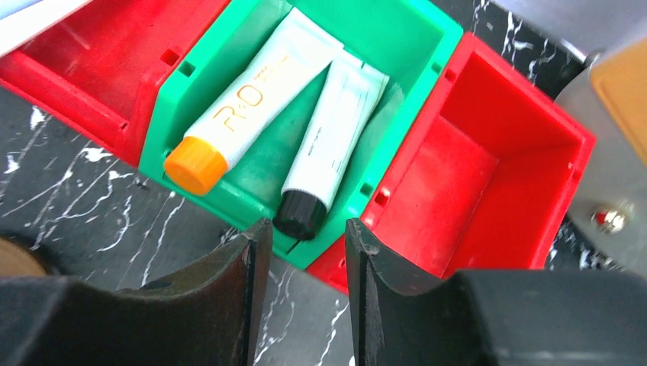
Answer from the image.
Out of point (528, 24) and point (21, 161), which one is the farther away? Point (528, 24)
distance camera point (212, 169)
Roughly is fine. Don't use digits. One hundred seventy millimetres
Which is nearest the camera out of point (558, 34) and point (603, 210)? Point (603, 210)
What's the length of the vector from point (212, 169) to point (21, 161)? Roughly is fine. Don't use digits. One hundred forty-three millimetres
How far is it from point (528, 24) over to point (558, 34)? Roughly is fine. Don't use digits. Thirty-six millimetres
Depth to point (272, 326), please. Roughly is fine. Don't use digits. Two hundred thirty-seven millimetres
